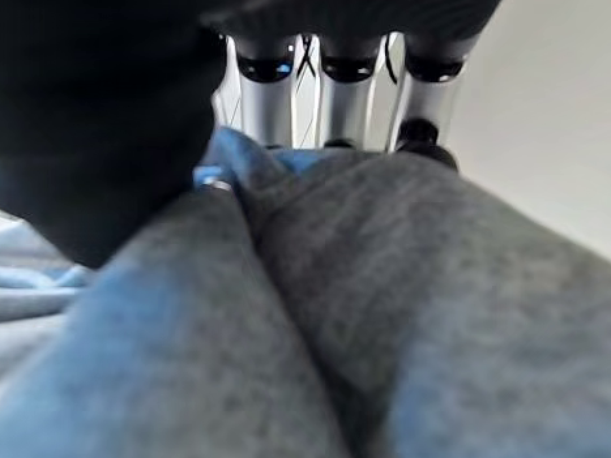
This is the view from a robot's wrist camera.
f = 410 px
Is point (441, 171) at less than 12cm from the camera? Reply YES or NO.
YES.
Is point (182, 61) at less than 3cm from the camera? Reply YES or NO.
NO.
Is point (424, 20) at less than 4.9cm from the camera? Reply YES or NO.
NO.
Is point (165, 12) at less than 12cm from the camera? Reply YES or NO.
YES.
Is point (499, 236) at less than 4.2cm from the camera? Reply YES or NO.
NO.
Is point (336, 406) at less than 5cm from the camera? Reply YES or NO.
NO.
